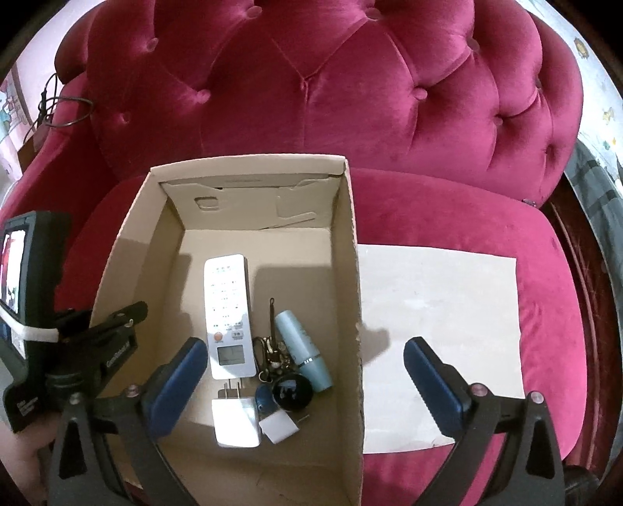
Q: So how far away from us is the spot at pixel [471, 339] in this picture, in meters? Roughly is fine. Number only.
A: 0.24
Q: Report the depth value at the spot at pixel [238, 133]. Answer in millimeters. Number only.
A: 348
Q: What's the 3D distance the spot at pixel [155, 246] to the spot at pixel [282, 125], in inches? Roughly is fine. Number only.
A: 10
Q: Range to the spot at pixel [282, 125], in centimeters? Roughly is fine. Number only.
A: 33
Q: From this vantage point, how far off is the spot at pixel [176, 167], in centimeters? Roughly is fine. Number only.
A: 21
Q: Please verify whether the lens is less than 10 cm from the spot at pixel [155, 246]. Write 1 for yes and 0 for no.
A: 0
